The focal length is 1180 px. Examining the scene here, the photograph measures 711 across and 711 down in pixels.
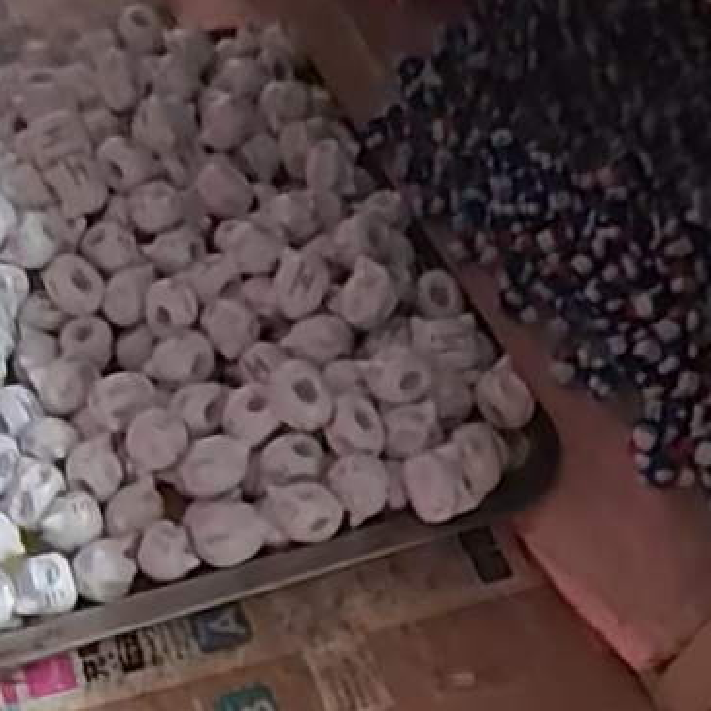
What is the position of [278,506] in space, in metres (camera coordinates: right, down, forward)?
(-0.027, 0.053, 0.413)

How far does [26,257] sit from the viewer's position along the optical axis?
1.549ft

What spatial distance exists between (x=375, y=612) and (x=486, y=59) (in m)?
0.33

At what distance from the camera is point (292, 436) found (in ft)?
1.42

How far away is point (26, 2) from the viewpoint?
711 mm

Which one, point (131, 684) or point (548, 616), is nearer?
point (131, 684)

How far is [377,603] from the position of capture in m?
0.43

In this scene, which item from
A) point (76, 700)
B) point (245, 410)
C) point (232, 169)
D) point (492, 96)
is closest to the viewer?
point (76, 700)

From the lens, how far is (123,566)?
0.41 meters

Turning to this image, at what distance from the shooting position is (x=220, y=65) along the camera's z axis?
572 mm

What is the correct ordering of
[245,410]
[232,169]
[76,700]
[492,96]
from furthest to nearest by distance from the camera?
[492,96]
[232,169]
[245,410]
[76,700]

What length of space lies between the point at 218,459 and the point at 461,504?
0.09m

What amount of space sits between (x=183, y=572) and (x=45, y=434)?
80 mm

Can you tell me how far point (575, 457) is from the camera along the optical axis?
47.5 centimetres

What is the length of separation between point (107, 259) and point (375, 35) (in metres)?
0.28

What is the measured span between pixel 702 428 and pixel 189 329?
0.662 ft

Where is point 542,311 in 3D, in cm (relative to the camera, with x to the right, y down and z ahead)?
(7.9, -1.8, 52.4)

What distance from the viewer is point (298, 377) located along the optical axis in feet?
1.42

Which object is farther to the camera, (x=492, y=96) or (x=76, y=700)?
(x=492, y=96)

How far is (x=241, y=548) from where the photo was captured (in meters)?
0.41

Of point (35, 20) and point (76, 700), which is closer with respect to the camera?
point (76, 700)

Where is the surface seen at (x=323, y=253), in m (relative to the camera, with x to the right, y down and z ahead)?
(-0.014, -0.042, 0.494)

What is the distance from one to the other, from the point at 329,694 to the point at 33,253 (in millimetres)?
212
